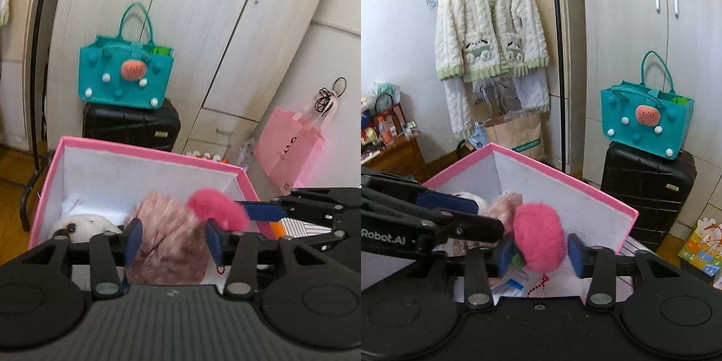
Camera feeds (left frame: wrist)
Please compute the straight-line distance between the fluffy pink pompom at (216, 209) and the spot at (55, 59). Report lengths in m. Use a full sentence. The fluffy pink pompom at (216, 209) and the spot at (55, 59) sit about 0.886 meters from each other.
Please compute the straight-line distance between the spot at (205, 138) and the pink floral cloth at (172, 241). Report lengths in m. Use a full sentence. The spot at (205, 138) and the pink floral cloth at (172, 241) sit about 1.039 meters from each other.
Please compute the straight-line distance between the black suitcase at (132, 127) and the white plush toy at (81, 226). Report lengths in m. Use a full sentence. The black suitcase at (132, 127) and the white plush toy at (81, 226) sit about 0.632 meters from each other.
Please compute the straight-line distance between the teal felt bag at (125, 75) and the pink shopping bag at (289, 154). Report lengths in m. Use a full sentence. The teal felt bag at (125, 75) and the pink shopping bag at (289, 154) sit about 0.653 meters from each other.
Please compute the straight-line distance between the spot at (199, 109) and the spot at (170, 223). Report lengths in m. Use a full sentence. The spot at (199, 109) and the spot at (170, 223) sit about 0.929 meters from each other.
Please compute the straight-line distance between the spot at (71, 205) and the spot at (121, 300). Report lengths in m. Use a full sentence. The spot at (71, 205) and the spot at (121, 300) sit about 0.227 meters from each other.
